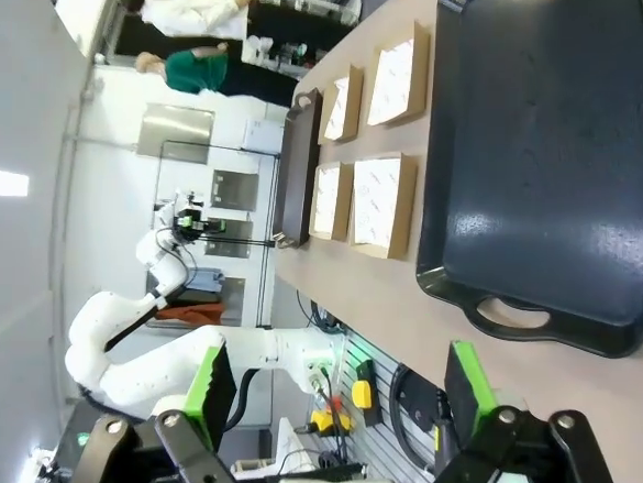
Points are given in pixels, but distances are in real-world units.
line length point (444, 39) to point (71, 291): 4149 millimeters.
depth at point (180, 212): 1058 millimeters.
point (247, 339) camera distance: 1016 millimeters.
